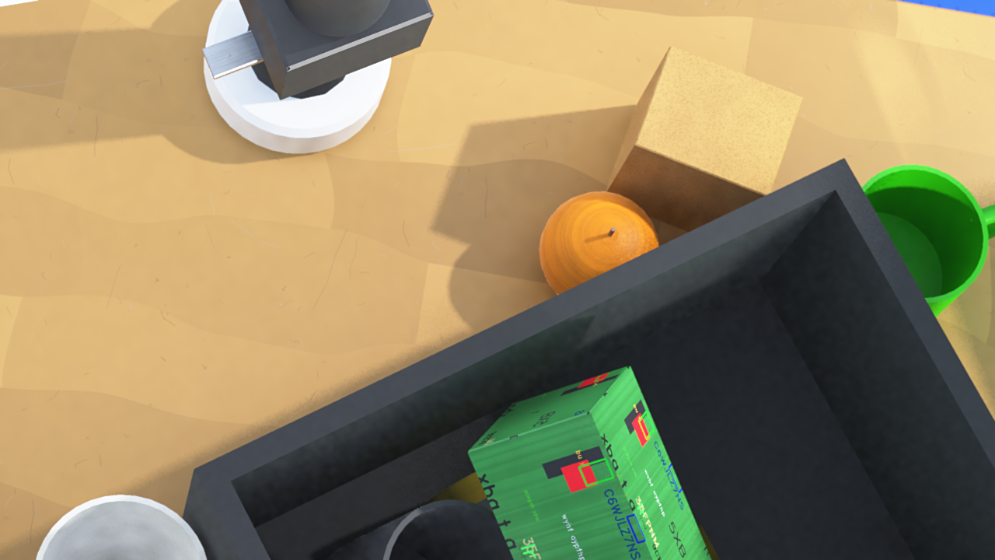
How far off is the box at (702, 141) from whoever took this picture?
1.60 m
From where this photo was taken, how far away is the spot at pixel (546, 255)?
1.62 m
How far is the spot at pixel (319, 229) from where the picture was taken?
1.65 m
Tell me: the spot at pixel (406, 3) or the spot at pixel (830, 281), which is nearer the camera?
The spot at pixel (406, 3)
Can you tell how far the spot at pixel (447, 203) is from the camera?
1.67 m
Is the camera more than 3 m away from the spot at pixel (192, 498)?
No
Tell me the distance between the camera and the spot at pixel (406, 414).
1.50 m
